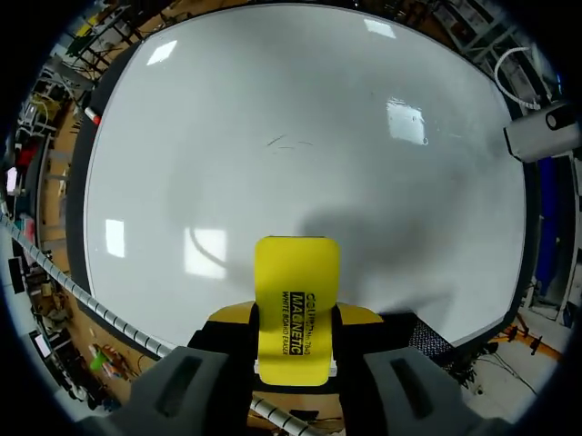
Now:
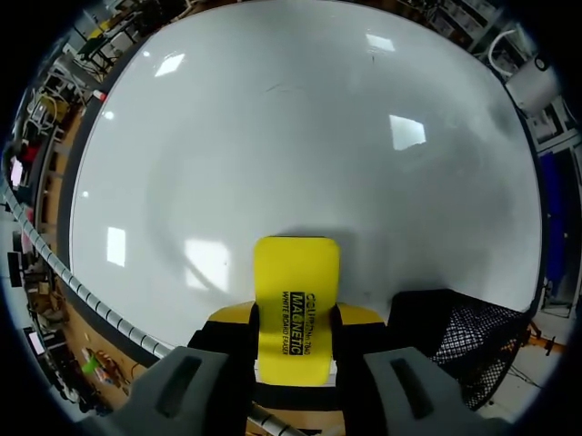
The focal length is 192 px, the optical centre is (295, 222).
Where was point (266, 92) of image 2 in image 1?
[265, 147]
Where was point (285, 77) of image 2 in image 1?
[282, 128]
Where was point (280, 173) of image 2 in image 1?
[281, 234]
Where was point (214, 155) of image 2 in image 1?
[223, 214]
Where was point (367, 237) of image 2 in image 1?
[347, 280]
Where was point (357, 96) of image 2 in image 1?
[351, 151]
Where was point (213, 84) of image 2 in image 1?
[211, 130]
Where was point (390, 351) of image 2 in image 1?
on the gripper
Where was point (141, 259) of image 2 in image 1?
[169, 292]
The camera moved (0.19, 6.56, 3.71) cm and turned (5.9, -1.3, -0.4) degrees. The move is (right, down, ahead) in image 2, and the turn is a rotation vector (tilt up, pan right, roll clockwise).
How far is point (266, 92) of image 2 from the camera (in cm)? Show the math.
Match in image 1: (265, 147)
Lens distortion: too large to triangulate
Estimated depth: about 14.7 cm
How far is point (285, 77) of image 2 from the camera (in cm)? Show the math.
Match in image 1: (282, 128)
Lens distortion: too large to triangulate
Estimated depth: about 14.8 cm
